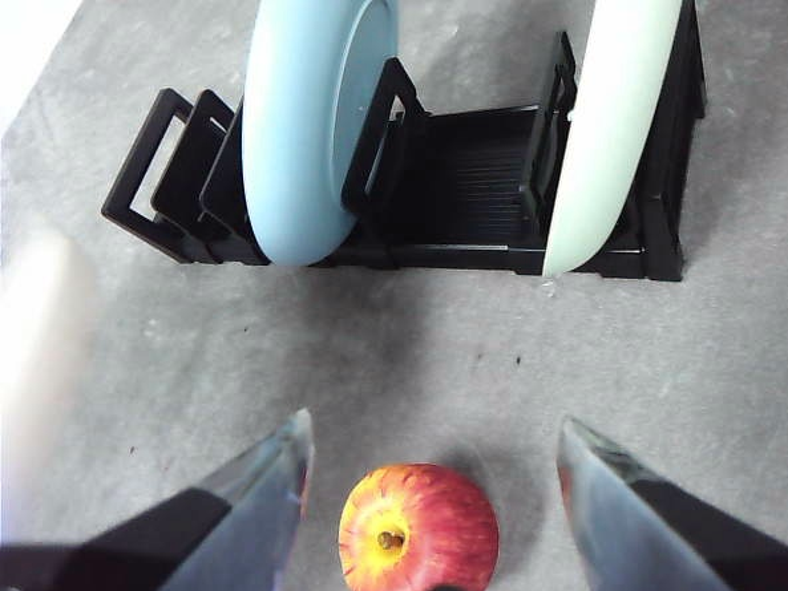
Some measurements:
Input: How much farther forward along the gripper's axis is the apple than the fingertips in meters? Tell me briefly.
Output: 0.093 m in the pointing direction.
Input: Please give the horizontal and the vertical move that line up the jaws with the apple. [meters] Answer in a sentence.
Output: Jog 0.007 m left and 0.105 m down.
